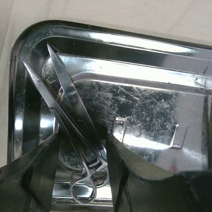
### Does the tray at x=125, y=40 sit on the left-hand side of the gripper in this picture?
no

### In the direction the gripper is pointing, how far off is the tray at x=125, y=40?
4.9cm

